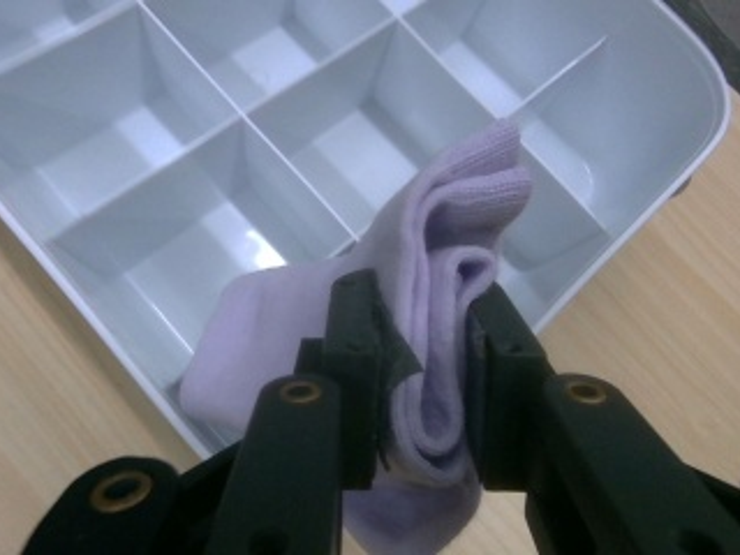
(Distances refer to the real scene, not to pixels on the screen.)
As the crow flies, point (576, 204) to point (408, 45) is 9.5 cm.
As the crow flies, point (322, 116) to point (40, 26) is 13.9 cm.
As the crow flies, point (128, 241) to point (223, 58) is 10.9 cm.
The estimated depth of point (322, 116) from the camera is 23.0 cm.
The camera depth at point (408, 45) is 20.9 cm.
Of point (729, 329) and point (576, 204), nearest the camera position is point (576, 204).
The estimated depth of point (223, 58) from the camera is 24.5 cm.
